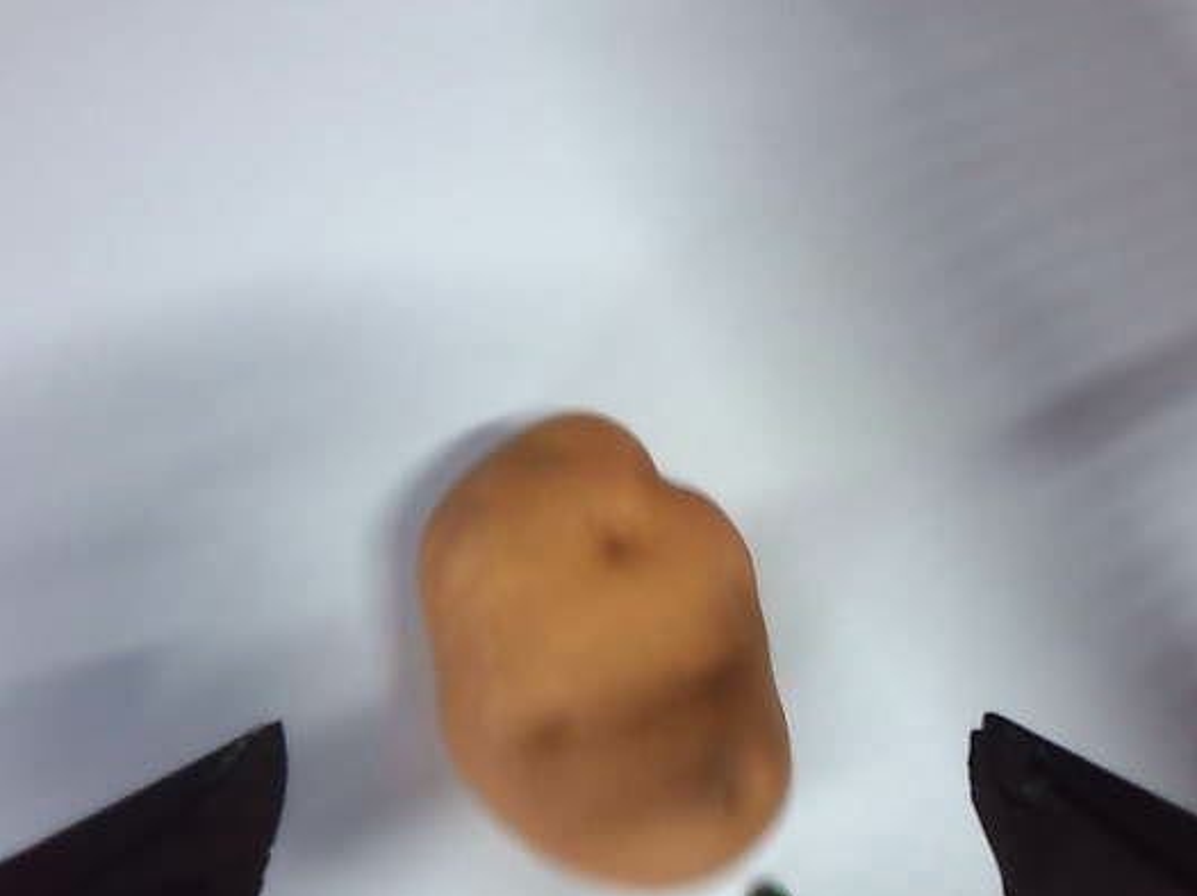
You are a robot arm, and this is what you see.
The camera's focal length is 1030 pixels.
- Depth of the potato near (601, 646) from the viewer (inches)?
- About 7.0 inches from the camera.
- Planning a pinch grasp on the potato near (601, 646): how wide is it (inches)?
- I'd estimate 2.5 inches.
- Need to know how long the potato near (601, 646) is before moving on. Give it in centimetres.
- I'd guess 9.1 centimetres.
